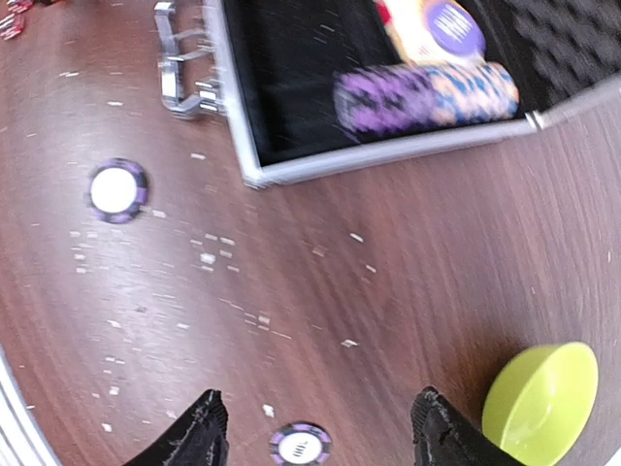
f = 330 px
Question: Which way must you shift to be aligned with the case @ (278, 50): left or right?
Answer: Left!

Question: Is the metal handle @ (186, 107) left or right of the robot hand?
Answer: Hmm, left.

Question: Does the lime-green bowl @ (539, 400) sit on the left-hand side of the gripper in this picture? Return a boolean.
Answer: false

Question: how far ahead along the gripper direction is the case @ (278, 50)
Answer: Roughly 0.162 meters.

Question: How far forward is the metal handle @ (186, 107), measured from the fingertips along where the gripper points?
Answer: Approximately 0.122 meters.

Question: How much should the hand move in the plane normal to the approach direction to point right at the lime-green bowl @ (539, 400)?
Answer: Move 0.192 meters to the right and 0.132 meters down.

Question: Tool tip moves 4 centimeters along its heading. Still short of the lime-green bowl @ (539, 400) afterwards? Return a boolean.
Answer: true

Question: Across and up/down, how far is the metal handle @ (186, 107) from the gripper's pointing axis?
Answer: Aligning the claw with the metal handle @ (186, 107) in the gripper's own frame takes 0.076 meters to the left and 0.084 meters up.

